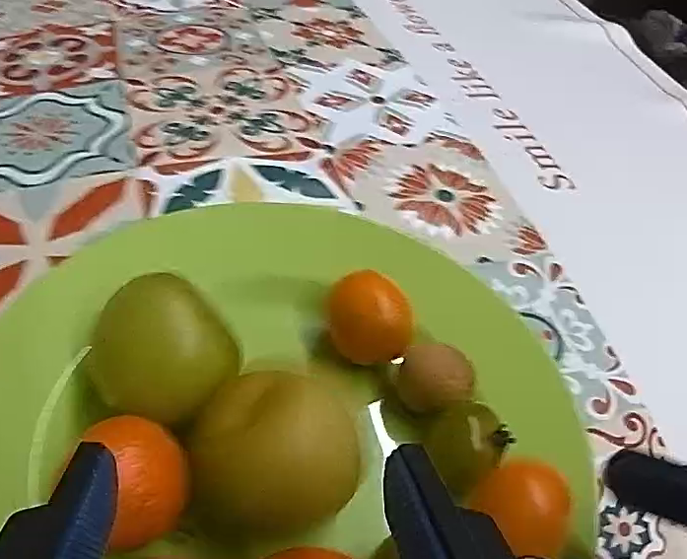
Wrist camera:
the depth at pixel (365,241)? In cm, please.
24.8 cm
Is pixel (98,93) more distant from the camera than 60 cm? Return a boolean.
false
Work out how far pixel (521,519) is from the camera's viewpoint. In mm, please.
154 mm
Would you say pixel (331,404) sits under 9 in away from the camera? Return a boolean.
true
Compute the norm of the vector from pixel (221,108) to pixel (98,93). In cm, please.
7.6 cm
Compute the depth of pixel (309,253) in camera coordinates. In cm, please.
24.1 cm
